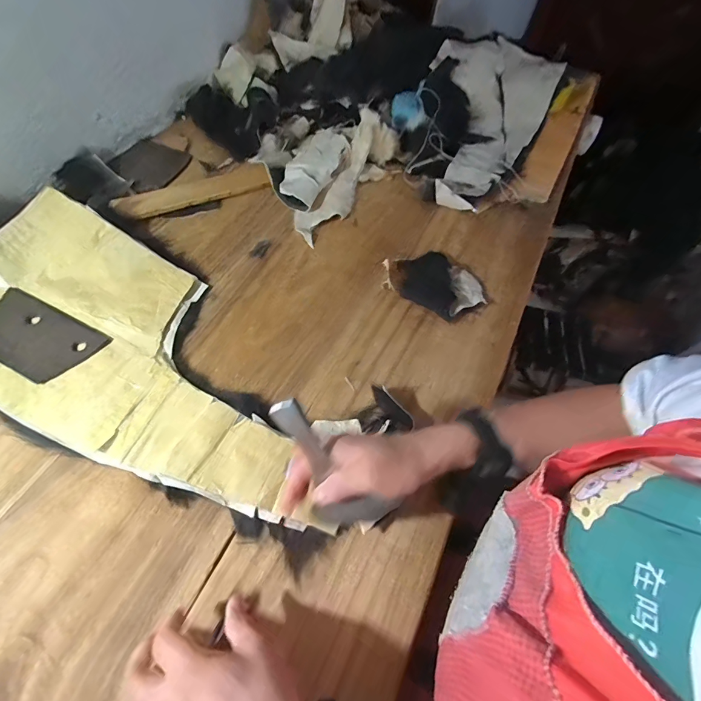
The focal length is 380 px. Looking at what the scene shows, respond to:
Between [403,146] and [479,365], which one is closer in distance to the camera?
[479,365]

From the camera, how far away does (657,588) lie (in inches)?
7.41

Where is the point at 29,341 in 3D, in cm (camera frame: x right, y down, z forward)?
(-41.6, -1.2, 49.3)

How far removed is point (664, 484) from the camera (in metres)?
0.220

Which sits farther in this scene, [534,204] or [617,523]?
[534,204]

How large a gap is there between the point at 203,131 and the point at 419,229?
19.17 inches

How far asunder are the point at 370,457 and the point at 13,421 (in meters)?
0.425

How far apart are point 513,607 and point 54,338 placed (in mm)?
582

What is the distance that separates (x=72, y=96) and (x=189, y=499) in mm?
719

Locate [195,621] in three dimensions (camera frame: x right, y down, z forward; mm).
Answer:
(-146, 255, 358)

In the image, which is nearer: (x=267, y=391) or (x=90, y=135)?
(x=267, y=391)

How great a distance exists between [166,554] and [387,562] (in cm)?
22.8

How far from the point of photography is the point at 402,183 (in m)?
0.708

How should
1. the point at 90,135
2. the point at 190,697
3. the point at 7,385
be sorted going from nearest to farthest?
the point at 190,697 → the point at 7,385 → the point at 90,135

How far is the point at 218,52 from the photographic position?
81.3cm

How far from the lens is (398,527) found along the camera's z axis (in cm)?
40.9

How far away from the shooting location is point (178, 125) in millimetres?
780

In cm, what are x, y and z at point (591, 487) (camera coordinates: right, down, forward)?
(16.1, 9.2, 25.5)

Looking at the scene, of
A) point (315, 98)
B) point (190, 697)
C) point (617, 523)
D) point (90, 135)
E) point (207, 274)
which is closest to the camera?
point (617, 523)

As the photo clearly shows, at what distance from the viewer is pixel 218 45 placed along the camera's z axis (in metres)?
0.815

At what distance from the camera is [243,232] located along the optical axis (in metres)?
0.640

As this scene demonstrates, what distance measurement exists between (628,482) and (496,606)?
11.6cm

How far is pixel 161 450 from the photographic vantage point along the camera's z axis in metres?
0.415
